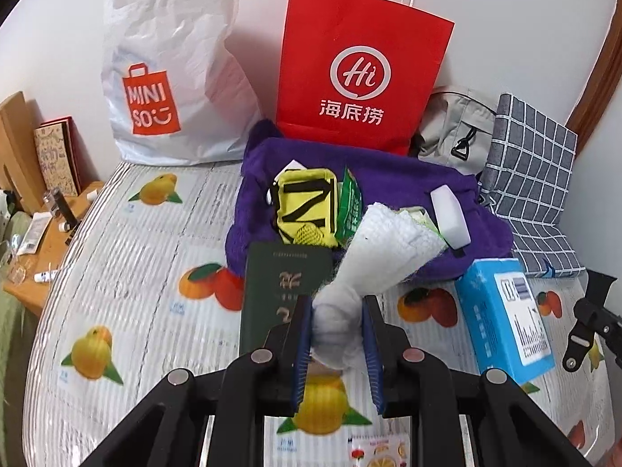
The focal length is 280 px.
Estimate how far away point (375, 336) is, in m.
0.085
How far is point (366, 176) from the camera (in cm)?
43.1
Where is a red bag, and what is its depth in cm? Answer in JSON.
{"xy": [361, 61], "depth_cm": 32.4}
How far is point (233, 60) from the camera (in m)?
0.292
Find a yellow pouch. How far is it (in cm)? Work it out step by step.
Pixel: (304, 194)
Endpoints: (276, 209), (337, 207)
Apparent size = sqrt((337 - 276)^2 + (209 - 207)^2) = 61 px
Physical size ≈ 7.2 cm
Depth = focal length * physical size / apparent size = 280 * 7.2 / 61 = 33.0 cm
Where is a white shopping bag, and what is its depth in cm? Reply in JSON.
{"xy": [182, 101], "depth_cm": 26.5}
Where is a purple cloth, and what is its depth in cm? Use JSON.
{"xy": [396, 182], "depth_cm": 43.6}
